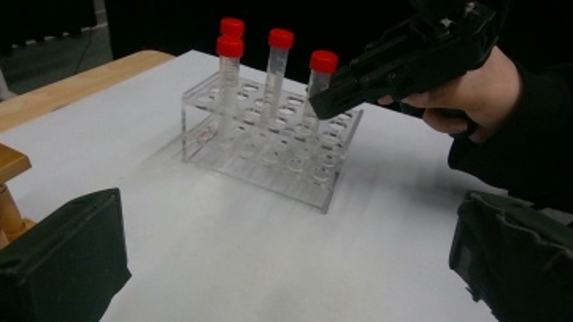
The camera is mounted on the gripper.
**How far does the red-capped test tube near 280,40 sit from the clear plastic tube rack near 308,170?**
I'd say 118 mm.

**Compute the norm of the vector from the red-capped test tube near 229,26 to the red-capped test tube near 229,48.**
Close to 57 mm.

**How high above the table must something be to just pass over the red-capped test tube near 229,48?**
Its top is 127 mm up.

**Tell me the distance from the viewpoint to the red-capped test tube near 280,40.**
About 303 mm from the camera.

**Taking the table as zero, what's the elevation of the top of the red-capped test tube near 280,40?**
It reaches 127 mm.

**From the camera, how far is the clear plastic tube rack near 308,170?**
The clear plastic tube rack near 308,170 sits about 299 mm away.

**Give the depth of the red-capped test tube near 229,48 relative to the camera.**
The red-capped test tube near 229,48 sits about 272 mm away.

